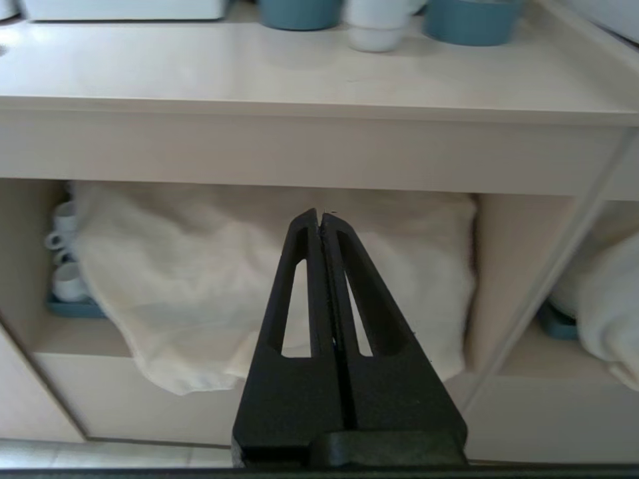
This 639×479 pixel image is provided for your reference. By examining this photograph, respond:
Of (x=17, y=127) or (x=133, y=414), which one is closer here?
(x=17, y=127)

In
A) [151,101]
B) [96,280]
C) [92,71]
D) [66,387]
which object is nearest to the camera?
[151,101]

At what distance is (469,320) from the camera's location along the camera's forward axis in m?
0.811

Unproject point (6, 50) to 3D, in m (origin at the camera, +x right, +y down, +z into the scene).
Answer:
(-0.383, -0.231, 0.498)

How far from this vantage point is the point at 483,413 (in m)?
0.878

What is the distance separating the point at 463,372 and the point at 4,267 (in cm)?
80.4

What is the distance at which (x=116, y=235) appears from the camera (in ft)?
2.397

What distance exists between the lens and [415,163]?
1.564 ft

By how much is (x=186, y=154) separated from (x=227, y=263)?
0.291 metres

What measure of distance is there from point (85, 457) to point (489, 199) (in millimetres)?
1039

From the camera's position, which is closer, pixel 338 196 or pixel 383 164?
pixel 383 164

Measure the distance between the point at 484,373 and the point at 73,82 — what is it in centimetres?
75.9

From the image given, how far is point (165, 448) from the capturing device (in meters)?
1.004

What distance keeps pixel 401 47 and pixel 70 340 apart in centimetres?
73.8

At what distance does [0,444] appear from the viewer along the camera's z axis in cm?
98.2

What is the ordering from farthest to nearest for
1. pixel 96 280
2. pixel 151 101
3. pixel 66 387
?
pixel 66 387 → pixel 96 280 → pixel 151 101

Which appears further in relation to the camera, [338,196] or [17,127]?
[338,196]

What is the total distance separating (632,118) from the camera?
17.43 inches

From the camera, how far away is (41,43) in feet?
1.711

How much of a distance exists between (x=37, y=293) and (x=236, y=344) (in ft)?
1.254

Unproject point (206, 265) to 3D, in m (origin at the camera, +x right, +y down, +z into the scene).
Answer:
(-0.195, 0.044, 0.728)

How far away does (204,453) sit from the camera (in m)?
1.002

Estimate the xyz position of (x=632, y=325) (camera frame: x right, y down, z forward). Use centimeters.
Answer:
(53.9, 14.9, 79.1)
